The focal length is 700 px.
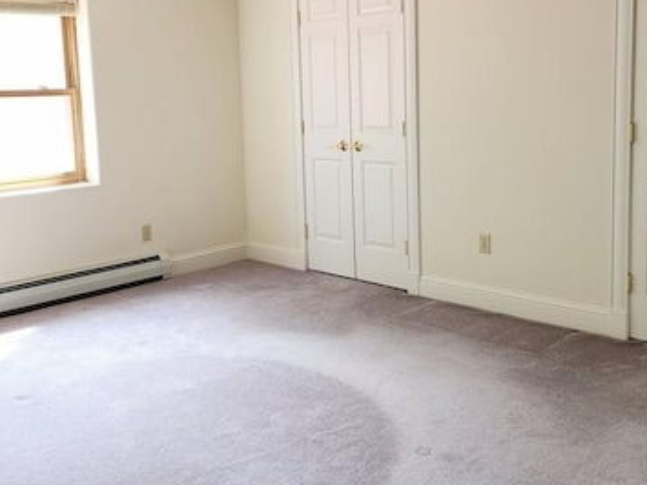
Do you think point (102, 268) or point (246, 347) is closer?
point (246, 347)

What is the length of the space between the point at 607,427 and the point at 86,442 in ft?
6.84

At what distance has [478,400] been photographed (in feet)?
10.4

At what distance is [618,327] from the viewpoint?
3871 mm

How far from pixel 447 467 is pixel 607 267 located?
5.82 ft

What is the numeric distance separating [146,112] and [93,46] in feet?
2.03

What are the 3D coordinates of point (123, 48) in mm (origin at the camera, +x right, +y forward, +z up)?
(-1445, 4875, 1399)

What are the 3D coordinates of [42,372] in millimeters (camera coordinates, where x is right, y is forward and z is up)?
(-1424, 3546, -654)

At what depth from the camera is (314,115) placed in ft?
16.9

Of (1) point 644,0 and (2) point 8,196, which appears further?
(2) point 8,196

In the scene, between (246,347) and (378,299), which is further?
(378,299)

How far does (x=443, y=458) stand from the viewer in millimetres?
2708

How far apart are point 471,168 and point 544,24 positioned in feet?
3.11

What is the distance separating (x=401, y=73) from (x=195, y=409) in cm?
256

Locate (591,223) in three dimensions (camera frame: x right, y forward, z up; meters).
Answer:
(1.46, 3.90, 0.11)

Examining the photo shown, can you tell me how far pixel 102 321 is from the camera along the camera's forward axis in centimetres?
433

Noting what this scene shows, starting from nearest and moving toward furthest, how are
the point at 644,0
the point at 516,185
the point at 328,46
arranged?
the point at 644,0 < the point at 516,185 < the point at 328,46

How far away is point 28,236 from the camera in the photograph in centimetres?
459

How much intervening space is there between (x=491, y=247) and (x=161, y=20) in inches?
113

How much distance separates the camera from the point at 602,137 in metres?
3.76

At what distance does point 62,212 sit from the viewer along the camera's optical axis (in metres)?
4.75

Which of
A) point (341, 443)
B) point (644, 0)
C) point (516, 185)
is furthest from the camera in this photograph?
point (516, 185)

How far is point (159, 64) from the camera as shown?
511cm
